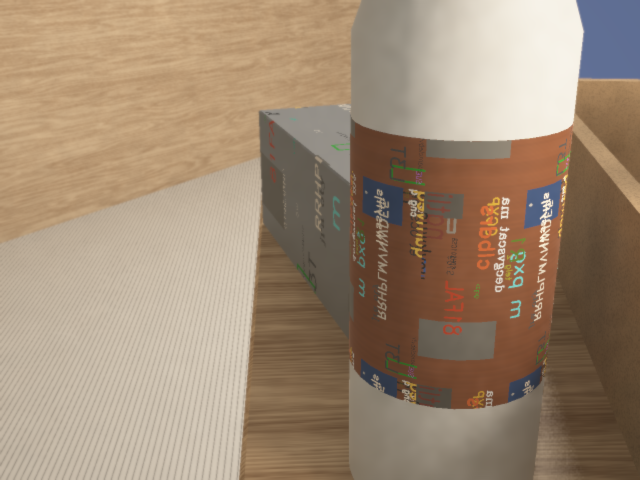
the spot at x=598, y=270 observed depth (m): 0.306
farther item, the spot at x=130, y=443 vs the spot at x=543, y=447: spot at x=130, y=443
the spot at x=516, y=118 distance from viewpoint (m): 0.181
